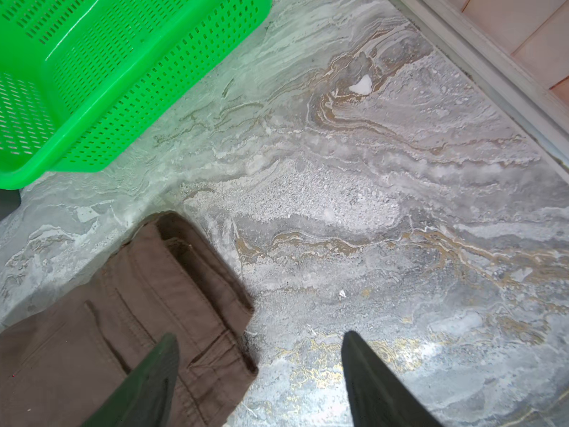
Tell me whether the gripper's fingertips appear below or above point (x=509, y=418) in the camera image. above
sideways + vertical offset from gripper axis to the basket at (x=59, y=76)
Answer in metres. 0.276 to the left and 0.093 up
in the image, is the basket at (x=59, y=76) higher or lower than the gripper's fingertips higher
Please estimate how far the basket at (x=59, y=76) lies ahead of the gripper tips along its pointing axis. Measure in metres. 0.324
